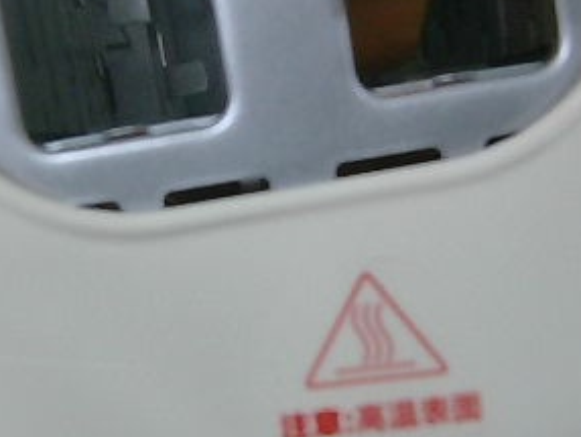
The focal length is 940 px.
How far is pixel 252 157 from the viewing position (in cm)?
11.9

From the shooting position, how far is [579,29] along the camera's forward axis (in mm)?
118

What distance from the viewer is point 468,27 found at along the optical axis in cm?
13.4

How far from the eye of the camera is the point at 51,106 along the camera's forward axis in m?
0.130

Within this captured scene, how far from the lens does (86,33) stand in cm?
15.5

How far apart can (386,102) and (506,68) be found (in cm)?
1.8

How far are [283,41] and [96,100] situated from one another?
4.5 centimetres

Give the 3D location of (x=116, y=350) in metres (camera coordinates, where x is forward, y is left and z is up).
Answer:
(0.116, 0.022, -0.016)

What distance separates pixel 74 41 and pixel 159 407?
62 millimetres

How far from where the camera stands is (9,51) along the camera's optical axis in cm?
11.9

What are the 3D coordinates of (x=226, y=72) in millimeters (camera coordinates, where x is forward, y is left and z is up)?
(119, 8, 18)

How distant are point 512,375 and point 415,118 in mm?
35

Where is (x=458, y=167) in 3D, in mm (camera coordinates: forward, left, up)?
(117, -21, 6)

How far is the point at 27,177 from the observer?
0.118 meters

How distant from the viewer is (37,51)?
0.129 metres

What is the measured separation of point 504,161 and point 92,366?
5.7 cm

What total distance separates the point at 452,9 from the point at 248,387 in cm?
6.0

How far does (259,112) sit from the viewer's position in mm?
119
